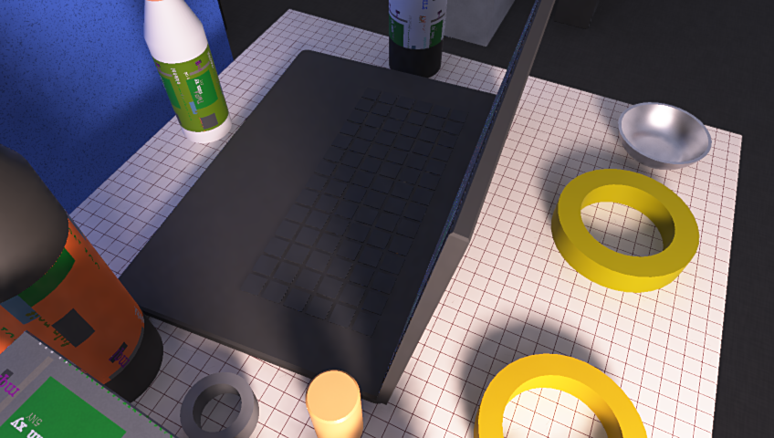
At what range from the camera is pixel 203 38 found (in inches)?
18.30

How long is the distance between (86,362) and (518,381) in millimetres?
273

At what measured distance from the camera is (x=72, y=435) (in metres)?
0.19

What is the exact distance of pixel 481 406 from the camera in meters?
0.35

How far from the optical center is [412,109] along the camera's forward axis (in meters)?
0.55

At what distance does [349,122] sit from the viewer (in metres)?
0.53

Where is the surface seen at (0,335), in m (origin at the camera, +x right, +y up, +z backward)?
(-0.196, -0.059, -0.270)

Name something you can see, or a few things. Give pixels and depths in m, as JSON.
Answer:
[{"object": "cylinder", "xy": [335, 405], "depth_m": 0.313}]

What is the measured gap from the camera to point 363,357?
0.38 metres

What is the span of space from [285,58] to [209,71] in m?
0.15

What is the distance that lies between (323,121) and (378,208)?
125mm

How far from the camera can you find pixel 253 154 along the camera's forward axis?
0.51m

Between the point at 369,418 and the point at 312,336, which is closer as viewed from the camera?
the point at 369,418

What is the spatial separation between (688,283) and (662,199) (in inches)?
2.90

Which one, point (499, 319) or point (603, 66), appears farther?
point (603, 66)

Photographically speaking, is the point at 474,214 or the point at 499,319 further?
the point at 499,319

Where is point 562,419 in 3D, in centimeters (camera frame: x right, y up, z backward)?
(12.1, -13.8, -36.8)

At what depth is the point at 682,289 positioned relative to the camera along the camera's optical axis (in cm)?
43.1
